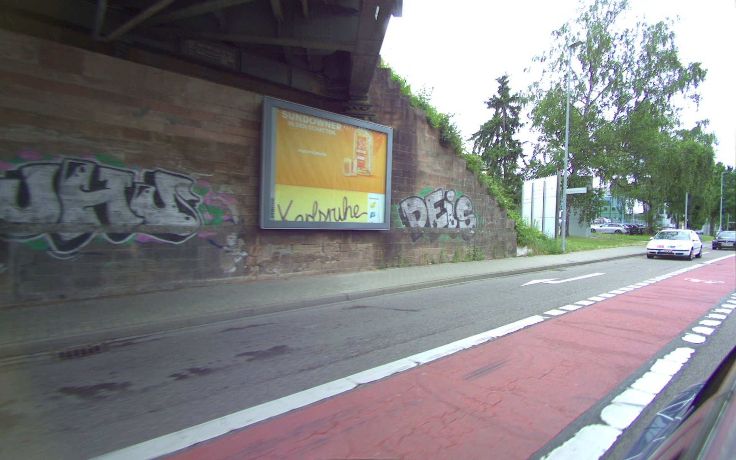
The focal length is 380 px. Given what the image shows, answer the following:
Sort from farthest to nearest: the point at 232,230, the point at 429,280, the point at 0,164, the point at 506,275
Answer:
the point at 506,275 → the point at 429,280 → the point at 232,230 → the point at 0,164

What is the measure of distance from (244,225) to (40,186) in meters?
3.48

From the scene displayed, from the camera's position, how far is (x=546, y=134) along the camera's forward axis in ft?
116

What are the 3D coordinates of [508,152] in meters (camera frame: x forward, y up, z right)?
(31.63, 5.87, 12.13)

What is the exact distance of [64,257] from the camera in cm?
628

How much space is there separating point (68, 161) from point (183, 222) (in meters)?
2.07

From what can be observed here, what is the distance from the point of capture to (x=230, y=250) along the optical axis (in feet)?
26.5

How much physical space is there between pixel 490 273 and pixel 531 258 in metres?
5.20

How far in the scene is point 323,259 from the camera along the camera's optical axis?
31.8ft

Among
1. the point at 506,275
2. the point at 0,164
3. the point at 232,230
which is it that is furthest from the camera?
the point at 506,275

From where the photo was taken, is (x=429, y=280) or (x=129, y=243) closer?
(x=129, y=243)

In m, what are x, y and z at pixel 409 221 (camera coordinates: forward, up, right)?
(11.86, 0.12, 1.46)

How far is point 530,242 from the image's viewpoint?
17.0 metres

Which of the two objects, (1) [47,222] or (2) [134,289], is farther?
(2) [134,289]

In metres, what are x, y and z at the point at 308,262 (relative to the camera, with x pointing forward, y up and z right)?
(9.39, -0.88, -1.35)

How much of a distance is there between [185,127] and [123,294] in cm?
324

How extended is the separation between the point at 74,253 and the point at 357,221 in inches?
236

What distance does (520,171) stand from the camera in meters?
32.3

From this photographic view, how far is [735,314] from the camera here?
21.9 feet

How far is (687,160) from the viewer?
25330 millimetres

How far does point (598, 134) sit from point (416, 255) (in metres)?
23.9

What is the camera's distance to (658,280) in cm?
1078

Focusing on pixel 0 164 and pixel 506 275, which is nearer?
pixel 0 164
